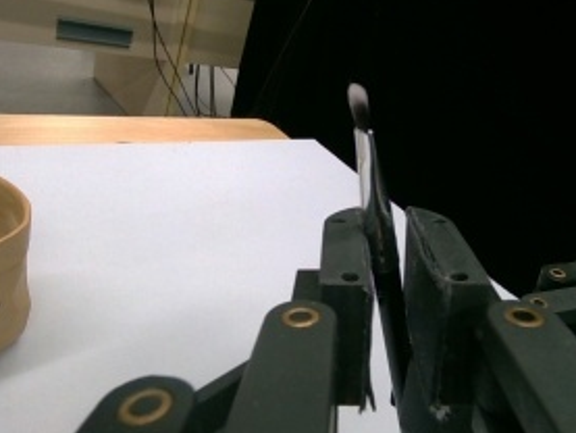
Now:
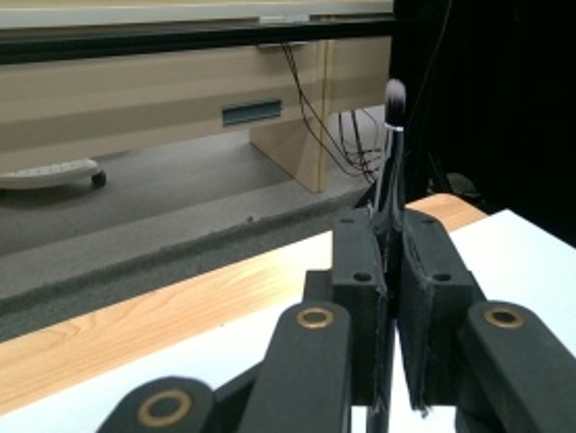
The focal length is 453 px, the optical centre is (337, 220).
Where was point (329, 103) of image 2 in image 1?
[186, 50]
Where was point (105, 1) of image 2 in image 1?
out of view
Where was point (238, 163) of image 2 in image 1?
[72, 94]
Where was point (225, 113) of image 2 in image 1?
[61, 24]
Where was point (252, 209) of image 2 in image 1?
hidden
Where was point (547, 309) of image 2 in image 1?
[318, 207]
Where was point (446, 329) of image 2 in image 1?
on the gripper
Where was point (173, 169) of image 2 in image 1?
out of view
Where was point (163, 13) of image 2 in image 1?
out of view
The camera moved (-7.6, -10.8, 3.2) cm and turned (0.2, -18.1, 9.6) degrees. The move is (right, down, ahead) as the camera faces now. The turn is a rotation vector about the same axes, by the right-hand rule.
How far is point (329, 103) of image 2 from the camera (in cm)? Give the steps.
Same point in image 1: (186, 50)
Lens distortion: small
Corrected for the turn = (186, 50) rotated by (-0.2, 18.1, -9.6) degrees = (310, 76)
Parallax in y = 76 - 103 = -27 px
Pixels from centre = 76 - 220 = -144 px
Depth = (focal length × move down - pixels from centre × move ahead) / parallax = (453 × (-10.8) - (-144) × 3.2) / (-27) = (-4892.4 - (-460.8)) / (-27) = -4431.6 / (-27) = 164.1 cm
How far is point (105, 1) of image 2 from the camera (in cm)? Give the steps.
Same point in image 1: out of view, so can't triangulate
Depth ≈ 105.3 cm
